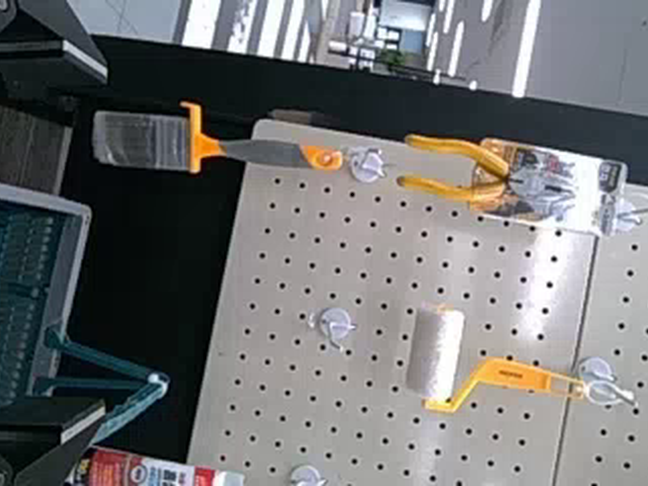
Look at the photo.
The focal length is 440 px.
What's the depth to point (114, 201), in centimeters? approx. 54.3 cm
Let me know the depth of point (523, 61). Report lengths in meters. approx. 2.795 m
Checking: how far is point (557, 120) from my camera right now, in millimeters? approx. 518 mm
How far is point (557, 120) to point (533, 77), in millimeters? approx. 2656 mm
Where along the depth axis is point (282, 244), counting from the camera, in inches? approx. 19.6 in
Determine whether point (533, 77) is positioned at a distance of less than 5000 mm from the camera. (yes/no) yes
